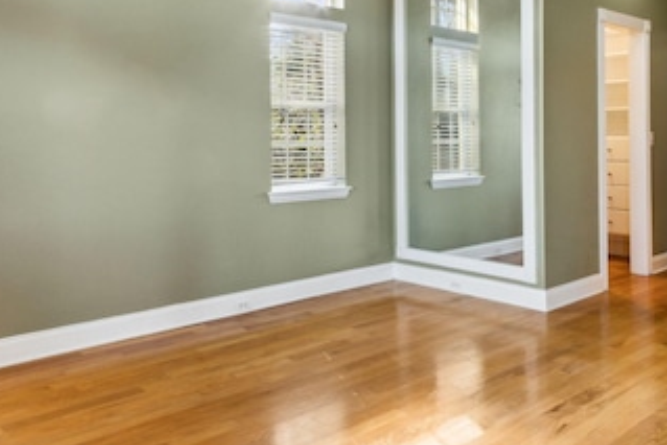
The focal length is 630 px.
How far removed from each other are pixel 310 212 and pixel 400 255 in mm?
1069

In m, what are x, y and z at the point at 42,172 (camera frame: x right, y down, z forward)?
(-1.66, -0.30, 3.52)

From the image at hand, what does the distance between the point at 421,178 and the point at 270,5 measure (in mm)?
1966

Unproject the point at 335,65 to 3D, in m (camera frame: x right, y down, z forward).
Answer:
(0.01, -1.29, 5.00)

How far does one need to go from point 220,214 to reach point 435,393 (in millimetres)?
1960

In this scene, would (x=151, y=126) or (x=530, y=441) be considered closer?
(x=530, y=441)

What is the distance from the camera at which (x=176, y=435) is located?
2.73 metres

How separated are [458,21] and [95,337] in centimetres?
367

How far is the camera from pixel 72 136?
361 centimetres

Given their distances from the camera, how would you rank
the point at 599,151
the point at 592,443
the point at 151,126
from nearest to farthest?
the point at 592,443 < the point at 151,126 < the point at 599,151

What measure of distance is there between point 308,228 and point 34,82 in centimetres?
227

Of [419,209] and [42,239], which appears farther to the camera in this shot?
[419,209]

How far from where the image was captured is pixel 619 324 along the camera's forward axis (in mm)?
4310

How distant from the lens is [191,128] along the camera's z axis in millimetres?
4136

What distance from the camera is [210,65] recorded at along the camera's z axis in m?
4.18

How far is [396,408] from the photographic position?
9.88ft

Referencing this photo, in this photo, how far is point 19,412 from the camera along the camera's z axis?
2.95m

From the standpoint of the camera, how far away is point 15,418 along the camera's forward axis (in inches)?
113

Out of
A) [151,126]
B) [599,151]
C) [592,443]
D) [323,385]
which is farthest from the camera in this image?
[599,151]

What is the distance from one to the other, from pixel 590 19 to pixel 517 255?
1.96 m

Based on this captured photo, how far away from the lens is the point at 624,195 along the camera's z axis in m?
6.14

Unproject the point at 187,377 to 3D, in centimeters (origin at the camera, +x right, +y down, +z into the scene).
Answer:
(-77, 79, 337)

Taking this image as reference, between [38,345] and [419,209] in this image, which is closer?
[38,345]
